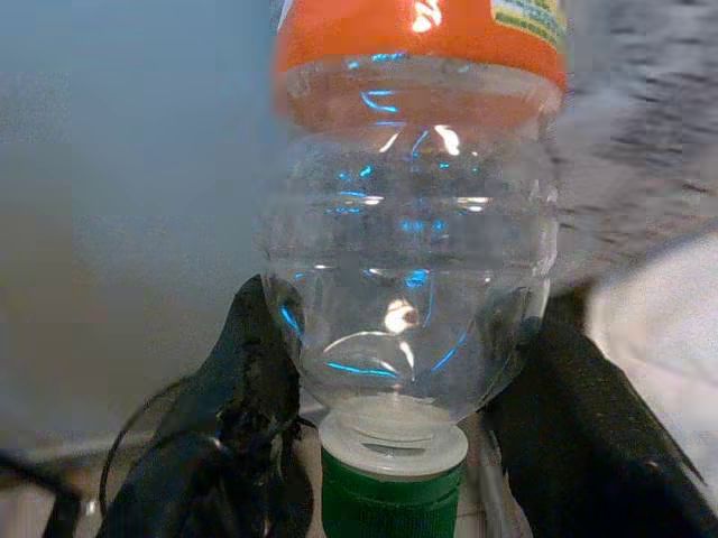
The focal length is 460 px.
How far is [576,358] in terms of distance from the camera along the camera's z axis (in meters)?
0.072

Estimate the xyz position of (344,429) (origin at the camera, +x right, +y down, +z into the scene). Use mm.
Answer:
(-2, 28, 77)

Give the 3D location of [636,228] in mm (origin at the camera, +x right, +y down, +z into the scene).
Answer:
(155, -21, 250)

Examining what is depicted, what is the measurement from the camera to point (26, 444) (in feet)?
2.605

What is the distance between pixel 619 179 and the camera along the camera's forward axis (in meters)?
0.216

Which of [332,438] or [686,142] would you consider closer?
[332,438]

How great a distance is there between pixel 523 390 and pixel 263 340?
0.150ft

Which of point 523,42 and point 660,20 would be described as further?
point 660,20

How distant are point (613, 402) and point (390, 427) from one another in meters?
0.034

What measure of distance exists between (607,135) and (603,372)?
0.537ft

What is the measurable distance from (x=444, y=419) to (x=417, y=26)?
61 millimetres

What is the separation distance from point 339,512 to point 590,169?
0.189 metres

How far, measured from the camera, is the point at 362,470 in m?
0.074

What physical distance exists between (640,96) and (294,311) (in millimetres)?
187

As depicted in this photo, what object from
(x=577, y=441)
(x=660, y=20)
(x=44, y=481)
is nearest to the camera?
(x=577, y=441)

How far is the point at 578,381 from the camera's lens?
0.224 feet

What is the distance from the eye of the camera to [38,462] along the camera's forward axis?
0.819m

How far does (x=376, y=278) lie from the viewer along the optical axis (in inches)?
2.86

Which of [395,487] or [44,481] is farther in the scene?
[44,481]

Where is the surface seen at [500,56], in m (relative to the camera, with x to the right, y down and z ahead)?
(0.021, -0.031, 0.067)

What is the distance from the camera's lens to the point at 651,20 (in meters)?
0.171

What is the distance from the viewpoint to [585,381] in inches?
2.67

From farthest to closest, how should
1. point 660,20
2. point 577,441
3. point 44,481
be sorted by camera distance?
point 44,481
point 660,20
point 577,441
